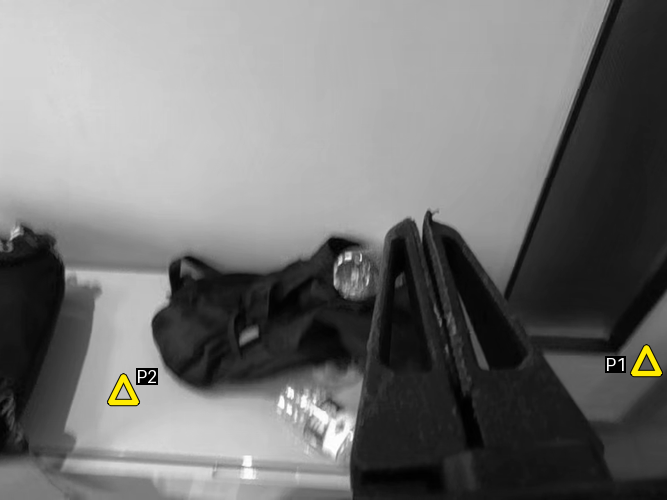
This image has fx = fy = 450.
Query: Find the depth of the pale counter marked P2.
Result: 78.2 centimetres
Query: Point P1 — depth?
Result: 128.1 centimetres
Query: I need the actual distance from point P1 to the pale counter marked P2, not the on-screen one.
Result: 140.1 centimetres
